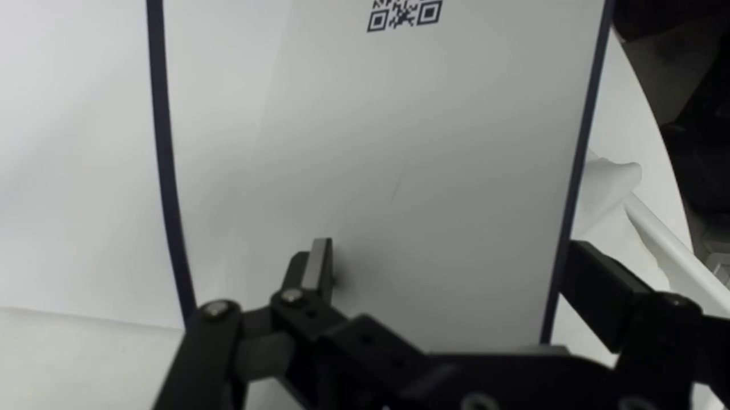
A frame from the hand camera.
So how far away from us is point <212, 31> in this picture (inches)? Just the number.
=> 8.2
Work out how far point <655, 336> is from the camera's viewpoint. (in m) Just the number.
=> 0.094
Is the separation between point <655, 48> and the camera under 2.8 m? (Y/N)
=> Y
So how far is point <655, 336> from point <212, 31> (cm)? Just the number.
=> 21.6
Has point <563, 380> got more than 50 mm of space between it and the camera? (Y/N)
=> Y
